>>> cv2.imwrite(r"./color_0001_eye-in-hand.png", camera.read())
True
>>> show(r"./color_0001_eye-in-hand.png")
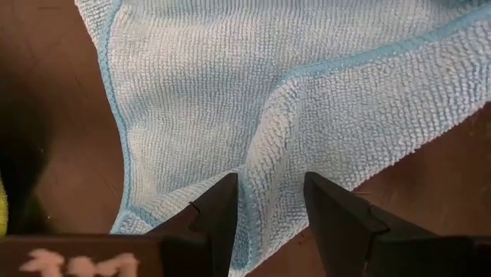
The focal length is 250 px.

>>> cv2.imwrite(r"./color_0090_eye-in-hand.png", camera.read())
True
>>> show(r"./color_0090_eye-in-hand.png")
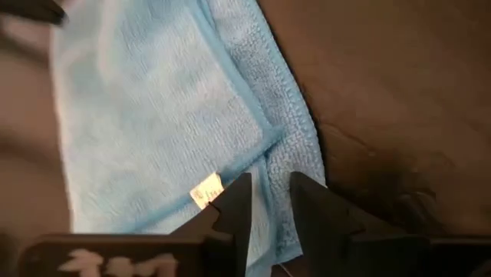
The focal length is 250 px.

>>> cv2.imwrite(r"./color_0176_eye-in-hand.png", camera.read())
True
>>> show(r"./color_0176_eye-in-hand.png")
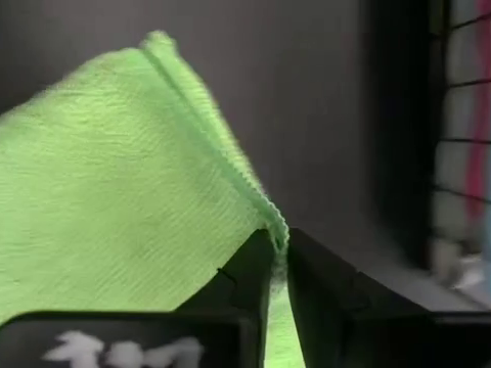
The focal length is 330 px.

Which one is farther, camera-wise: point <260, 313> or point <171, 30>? point <171, 30>
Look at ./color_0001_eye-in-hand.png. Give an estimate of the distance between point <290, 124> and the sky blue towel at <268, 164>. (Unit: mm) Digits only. 20
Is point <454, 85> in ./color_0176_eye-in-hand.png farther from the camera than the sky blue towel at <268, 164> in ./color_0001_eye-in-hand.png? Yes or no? yes
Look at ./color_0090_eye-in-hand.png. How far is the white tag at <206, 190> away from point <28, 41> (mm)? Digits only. 267
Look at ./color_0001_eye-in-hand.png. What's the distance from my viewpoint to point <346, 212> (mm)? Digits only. 69
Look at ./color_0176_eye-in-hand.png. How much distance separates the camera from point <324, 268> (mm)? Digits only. 75
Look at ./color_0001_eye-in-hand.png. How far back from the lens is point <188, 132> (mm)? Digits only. 135
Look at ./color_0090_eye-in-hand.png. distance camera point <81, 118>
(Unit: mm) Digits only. 194
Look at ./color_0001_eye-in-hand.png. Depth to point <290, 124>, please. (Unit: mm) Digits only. 111
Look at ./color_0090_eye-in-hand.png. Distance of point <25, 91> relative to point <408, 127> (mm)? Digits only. 326
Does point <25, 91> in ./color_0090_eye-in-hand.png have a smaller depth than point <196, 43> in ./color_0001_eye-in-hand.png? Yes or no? no
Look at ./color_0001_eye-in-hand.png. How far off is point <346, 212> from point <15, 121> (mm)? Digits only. 222
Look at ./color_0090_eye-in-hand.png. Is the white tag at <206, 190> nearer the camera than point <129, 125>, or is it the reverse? white tag at <206, 190>
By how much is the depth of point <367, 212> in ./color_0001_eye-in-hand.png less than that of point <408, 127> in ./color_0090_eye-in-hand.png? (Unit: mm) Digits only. 30
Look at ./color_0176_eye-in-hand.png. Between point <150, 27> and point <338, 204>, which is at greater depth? point <338, 204>
